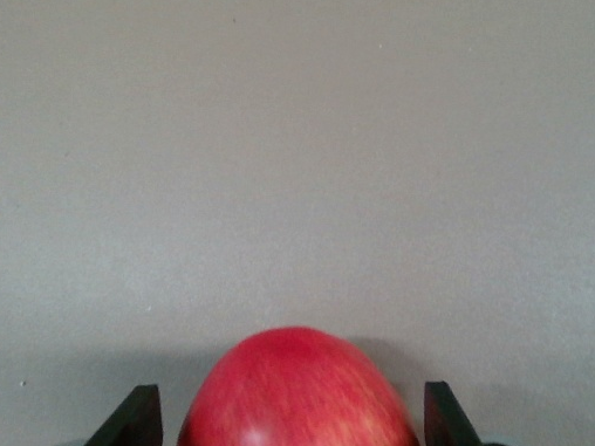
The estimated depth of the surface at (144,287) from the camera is 21.9 cm.
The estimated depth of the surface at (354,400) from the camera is 12.4 cm.
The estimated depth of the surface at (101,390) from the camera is 21.1 cm.
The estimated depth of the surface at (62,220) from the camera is 24.2 cm.
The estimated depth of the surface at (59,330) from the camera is 22.5 cm.
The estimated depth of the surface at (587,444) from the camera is 15.6 cm.
